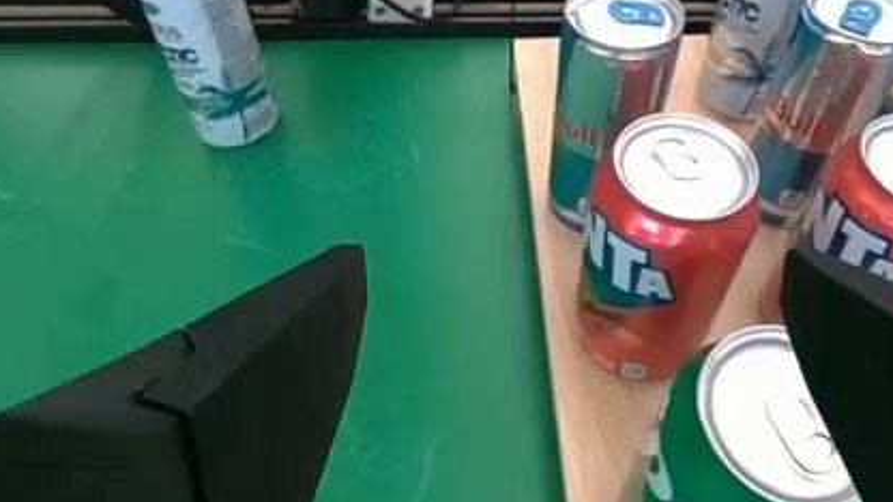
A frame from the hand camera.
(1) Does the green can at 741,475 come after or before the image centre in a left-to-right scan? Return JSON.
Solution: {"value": "after"}
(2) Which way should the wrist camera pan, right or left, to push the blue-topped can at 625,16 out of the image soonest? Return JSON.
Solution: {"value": "left"}
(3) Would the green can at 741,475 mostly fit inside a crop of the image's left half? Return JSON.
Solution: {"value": "no"}
